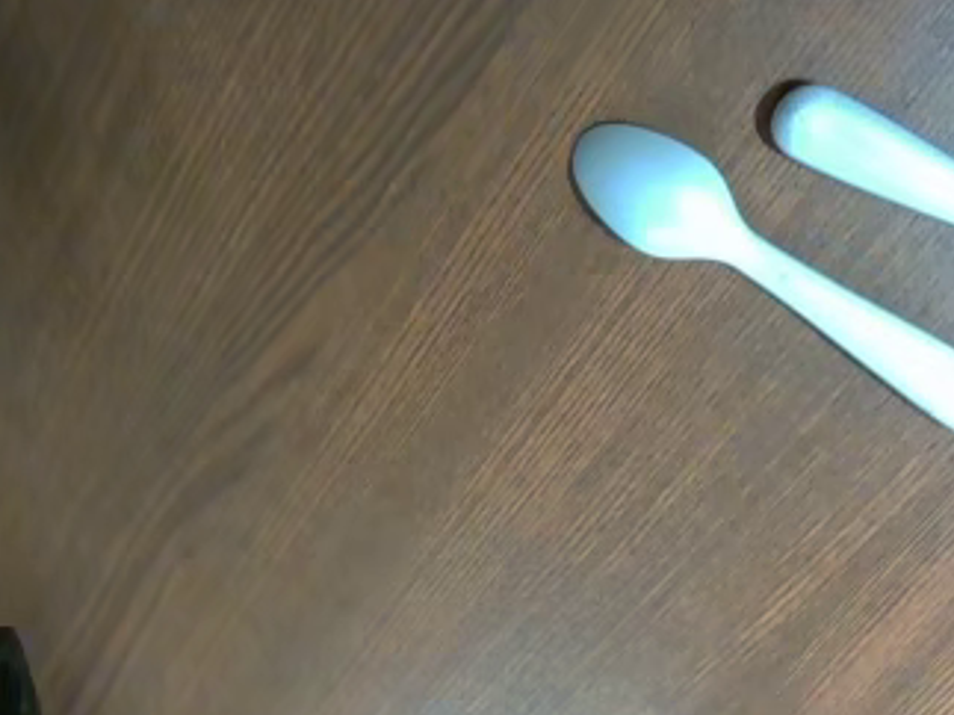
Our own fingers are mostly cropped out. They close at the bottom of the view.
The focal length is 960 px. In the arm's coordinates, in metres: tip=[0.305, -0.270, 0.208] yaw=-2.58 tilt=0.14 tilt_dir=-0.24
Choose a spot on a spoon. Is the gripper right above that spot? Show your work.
Spoon: pixel (654, 187)
Spot straight below the gripper: (568, 220)
Error right in the picture: about 0.024 m
Error up in the picture: about 0.012 m
Picture right, in the arm's axes = (cos(yaw), sin(yaw)) = (cos(-2.58), sin(-2.58)) = (-0.846, -0.533)
Picture up, in the arm's axes = (-sin(yaw), cos(yaw)) = (0.533, -0.846)
Move = error right * picture right + error up * picture up = 0.024 * (-0.846, -0.533) + 0.012 * (0.533, -0.846) = (-0.014, -0.023) m
New position = tip + move = (0.305, -0.270) + (-0.014, -0.023) = (0.291, -0.293) m
Length of the move = sqrt((-0.014)^2 + (-0.023)^2) = 0.027 m
Lined up (within 0.02 m)? 0.027 >= 0.02, so no
